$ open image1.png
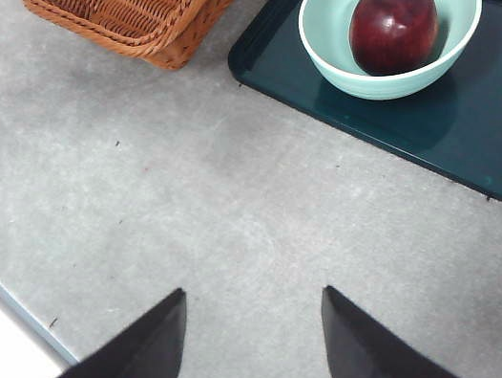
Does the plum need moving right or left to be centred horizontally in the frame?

left

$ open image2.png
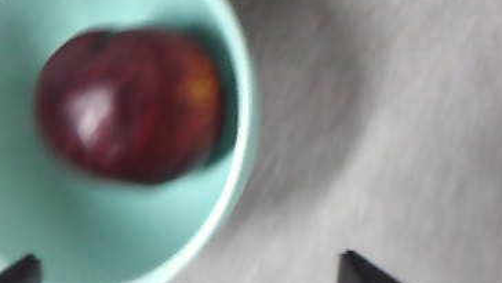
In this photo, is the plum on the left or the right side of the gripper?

left

